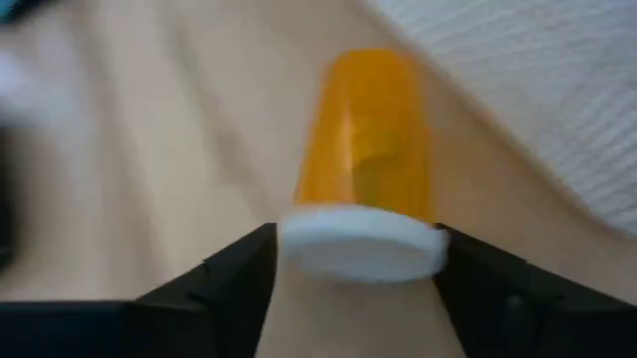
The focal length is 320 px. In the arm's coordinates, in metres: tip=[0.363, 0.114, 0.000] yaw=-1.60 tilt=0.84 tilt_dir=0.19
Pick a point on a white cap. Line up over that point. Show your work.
White cap: pixel (354, 243)
Spot straight below the gripper: (350, 235)
Error right in the picture ≈ 0.004 m
Error up in the picture ≈ -0.010 m
Picture right, in the arm's axes = (cos(yaw), sin(yaw)) = (cos(-1.60), sin(-1.60)) = (-0.029, -1.000)
Picture up, in the arm's axes = (-sin(yaw), cos(yaw)) = (1.000, -0.029)
Move = error right × picture right + error up × picture up = 0.004 × (-0.029, -1.000) + (-0.010) × (1.000, -0.029) = (-0.010, -0.004) m
New position = tip + move = (0.363, 0.114) + (-0.010, -0.004) = (0.353, 0.110) m
Distance to move = √((-0.010)² + (-0.004)²) = 0.011 m
Lined up before moving (within 0.02 m)? 0.011 < 0.02, so yes
